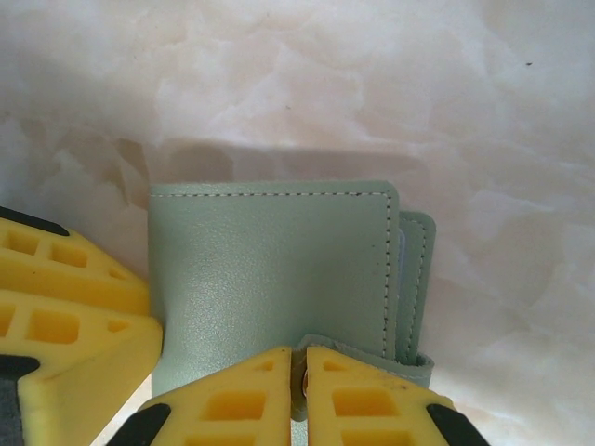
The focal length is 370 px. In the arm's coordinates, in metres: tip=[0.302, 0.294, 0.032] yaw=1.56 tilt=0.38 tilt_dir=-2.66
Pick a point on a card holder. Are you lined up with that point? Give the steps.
Card holder: at (271, 269)
Where the gripper would land: (313, 329)
Offset right in the picture ≈ -0.008 m
Offset up in the picture ≈ 0.024 m
Picture right, in the arm's axes = (cos(yaw), sin(yaw)) = (cos(1.56), sin(1.56)) = (0.011, 1.000)
Picture up, in the arm's axes = (-sin(yaw), cos(yaw)) = (-1.000, 0.011)
Move = offset right · picture right + offset up · picture up = -0.008 · (0.011, 1.000) + 0.024 · (-1.000, 0.011) = (-0.024, -0.008) m
Goal = tip + move = (0.302, 0.294) + (-0.024, -0.008) = (0.278, 0.286) m
Distance to move = √((-0.024)² + (-0.008)²) = 0.025 m
Lined up (within 0.02 m)? 0.025 ≥ 0.02, so no
